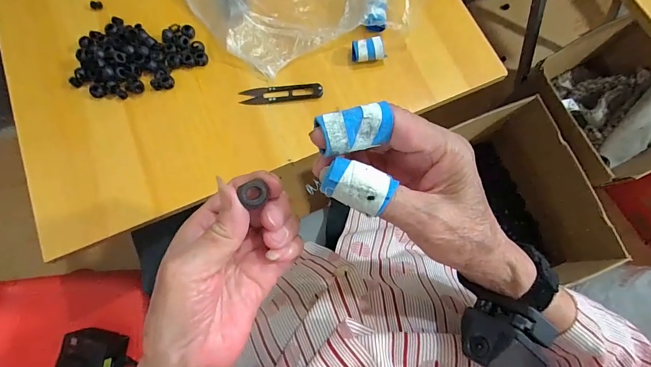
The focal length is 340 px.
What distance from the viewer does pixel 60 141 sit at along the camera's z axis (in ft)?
1.356

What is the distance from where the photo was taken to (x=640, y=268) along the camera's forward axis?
0.676 metres

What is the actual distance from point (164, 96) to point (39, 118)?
0.496ft

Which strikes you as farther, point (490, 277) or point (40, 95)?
point (40, 95)

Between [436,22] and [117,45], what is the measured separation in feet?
1.357

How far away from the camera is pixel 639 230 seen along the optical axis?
87.5 centimetres

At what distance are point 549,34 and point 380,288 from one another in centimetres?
110.4

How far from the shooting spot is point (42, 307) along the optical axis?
0.593 m

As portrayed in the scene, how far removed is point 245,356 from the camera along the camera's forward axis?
0.909 feet

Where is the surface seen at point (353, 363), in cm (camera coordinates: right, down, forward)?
(1.8, 11.6, 21.9)

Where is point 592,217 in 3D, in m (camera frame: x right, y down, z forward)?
(0.530, 0.067, 0.676)

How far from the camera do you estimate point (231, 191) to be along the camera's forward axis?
0.192 metres

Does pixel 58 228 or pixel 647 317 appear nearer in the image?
pixel 58 228

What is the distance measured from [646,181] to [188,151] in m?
1.016

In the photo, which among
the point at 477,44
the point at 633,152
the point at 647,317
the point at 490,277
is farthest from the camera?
the point at 633,152

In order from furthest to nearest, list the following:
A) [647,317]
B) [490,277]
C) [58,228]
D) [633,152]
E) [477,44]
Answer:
[633,152] > [647,317] > [477,44] > [58,228] > [490,277]

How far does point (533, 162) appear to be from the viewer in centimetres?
77.7

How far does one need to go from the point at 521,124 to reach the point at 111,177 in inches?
31.50

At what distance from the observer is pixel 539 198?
80.1cm

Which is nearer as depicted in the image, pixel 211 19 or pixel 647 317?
pixel 211 19

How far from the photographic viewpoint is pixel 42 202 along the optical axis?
0.396 metres

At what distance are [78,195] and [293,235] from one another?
1.081ft

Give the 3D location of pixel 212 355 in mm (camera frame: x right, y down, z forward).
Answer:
(-64, 98, 194)
